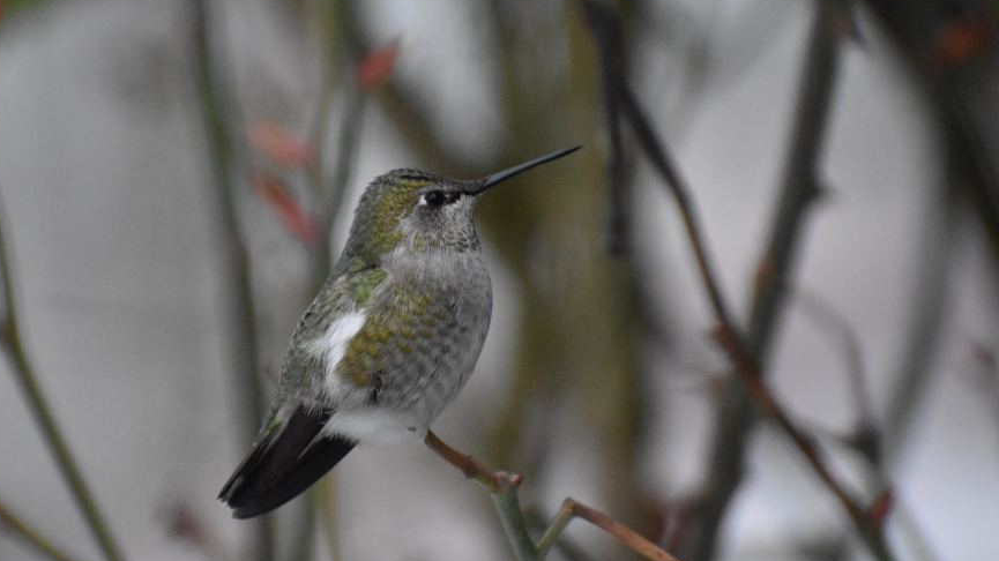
Camera-to-hummingbird range?
Options: 8 inches | 17 inches | 12 inches
-> 12 inches
How far is pixel 416,312 from where the picture was taken?
Options: 8 inches | 5 inches | 12 inches | 3 inches
-> 12 inches
Let me know the depth of pixel 389,274.
Options: 24 inches | 12 inches | 48 inches
-> 12 inches
How far away from the viewer does pixel 455,333 sit?
Options: 6 inches | 12 inches
-> 12 inches
how far away is pixel 359,256 from the camera in this shot
Options: 6 inches | 4 inches | 9 inches | 12 inches
-> 12 inches
